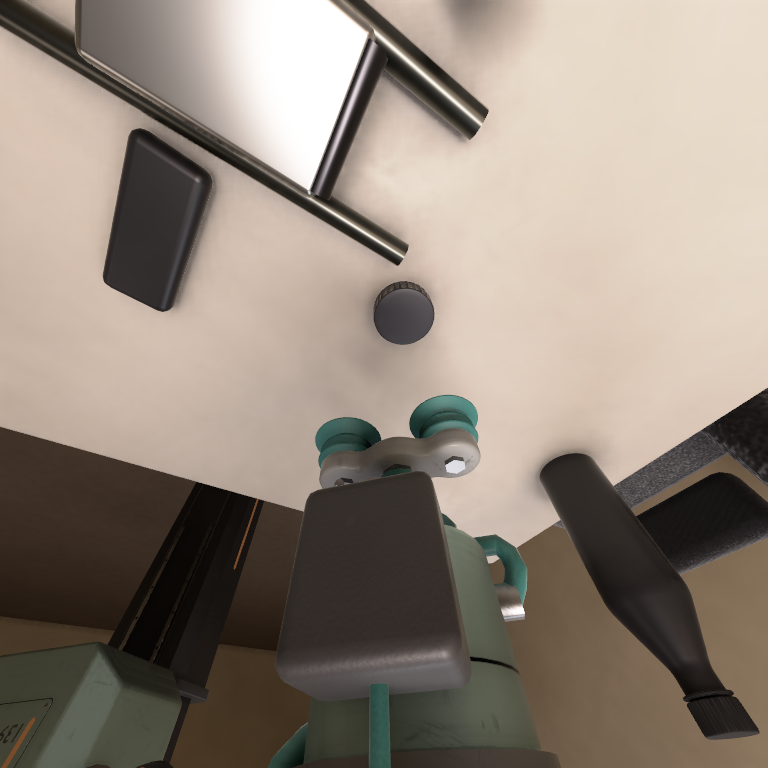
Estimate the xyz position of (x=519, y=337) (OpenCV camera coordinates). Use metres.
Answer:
(0.131, -0.045, 0.301)

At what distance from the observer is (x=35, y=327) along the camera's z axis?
28.0 cm

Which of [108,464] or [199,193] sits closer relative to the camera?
[199,193]

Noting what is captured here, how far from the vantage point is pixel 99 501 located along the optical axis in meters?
1.715

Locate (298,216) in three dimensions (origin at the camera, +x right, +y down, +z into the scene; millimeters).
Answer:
(-65, -127, 235)

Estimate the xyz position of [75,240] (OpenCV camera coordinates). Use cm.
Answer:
(-23.8, -11.1, 24.0)

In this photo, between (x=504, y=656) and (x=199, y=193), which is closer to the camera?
(x=504, y=656)

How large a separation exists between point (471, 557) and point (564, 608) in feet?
6.952

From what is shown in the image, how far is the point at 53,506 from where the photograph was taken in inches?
68.02

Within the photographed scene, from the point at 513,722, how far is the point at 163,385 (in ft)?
1.207

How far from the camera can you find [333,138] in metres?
0.165

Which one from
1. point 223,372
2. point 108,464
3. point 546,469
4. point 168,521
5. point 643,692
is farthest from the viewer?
point 168,521

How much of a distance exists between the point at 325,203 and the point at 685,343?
36.5cm

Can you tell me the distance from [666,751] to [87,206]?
84.53 inches

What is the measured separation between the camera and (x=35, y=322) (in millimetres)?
277

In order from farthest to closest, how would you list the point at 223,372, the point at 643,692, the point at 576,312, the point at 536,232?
1. the point at 643,692
2. the point at 223,372
3. the point at 576,312
4. the point at 536,232

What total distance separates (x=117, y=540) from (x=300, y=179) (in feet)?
8.668

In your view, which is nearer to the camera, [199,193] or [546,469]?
[199,193]

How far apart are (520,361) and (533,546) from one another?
2.049 metres

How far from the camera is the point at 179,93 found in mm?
153

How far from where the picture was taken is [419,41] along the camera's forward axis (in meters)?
0.184

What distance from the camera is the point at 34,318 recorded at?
0.902 feet

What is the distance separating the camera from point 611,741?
1279mm
